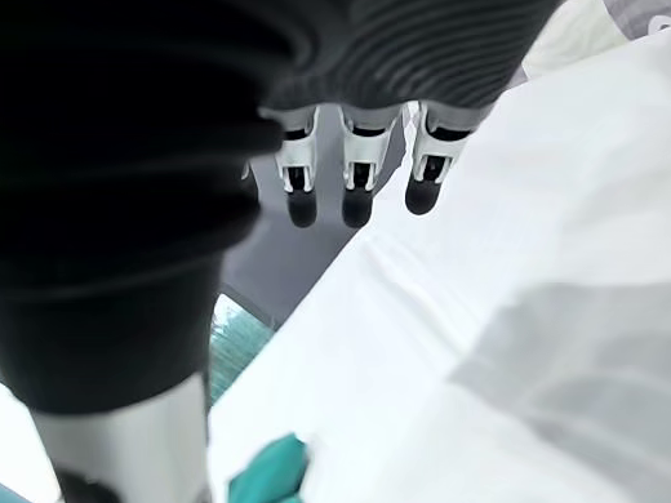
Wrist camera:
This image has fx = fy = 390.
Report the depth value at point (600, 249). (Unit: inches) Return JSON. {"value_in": 10.2}
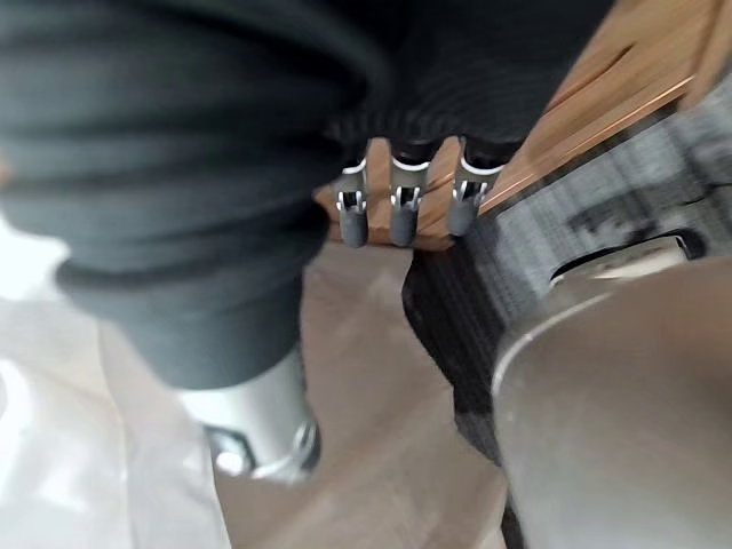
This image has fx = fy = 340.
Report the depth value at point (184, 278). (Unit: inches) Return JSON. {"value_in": 2.5}
